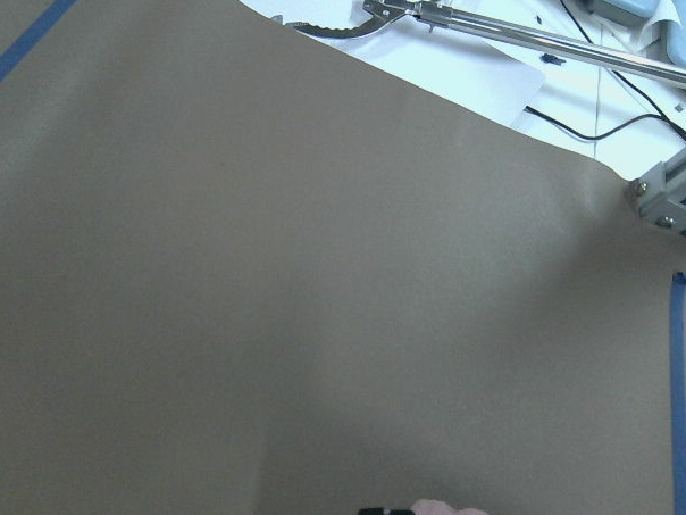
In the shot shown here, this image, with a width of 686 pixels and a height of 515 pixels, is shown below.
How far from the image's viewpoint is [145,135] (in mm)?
275

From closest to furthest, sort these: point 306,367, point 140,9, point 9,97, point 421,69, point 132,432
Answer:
point 132,432 → point 306,367 → point 9,97 → point 140,9 → point 421,69

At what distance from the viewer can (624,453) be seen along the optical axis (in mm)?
267

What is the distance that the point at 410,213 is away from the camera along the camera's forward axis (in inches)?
11.75

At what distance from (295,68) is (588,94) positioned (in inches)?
15.22

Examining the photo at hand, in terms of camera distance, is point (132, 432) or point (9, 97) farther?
point (9, 97)

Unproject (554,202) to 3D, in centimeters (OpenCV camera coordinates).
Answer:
(13.4, -3.4, 33.2)

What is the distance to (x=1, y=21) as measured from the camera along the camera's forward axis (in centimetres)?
28.2

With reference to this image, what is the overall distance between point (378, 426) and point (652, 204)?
229 mm

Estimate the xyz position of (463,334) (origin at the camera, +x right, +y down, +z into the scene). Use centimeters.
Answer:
(6.3, 4.0, 27.3)

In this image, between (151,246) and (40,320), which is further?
(151,246)

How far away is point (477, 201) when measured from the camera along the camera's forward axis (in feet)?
1.034

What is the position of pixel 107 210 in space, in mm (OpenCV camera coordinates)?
(-111, -22, 251)

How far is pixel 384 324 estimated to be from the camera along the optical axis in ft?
0.864

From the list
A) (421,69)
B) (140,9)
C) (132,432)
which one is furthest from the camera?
(421,69)

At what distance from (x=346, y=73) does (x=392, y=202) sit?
9.6cm

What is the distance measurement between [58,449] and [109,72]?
0.632 ft

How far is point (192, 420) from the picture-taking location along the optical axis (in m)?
0.220

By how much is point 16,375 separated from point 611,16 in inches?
27.49

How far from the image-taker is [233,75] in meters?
0.308

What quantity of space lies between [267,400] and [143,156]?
13.8 centimetres

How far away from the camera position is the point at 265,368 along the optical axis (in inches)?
9.36
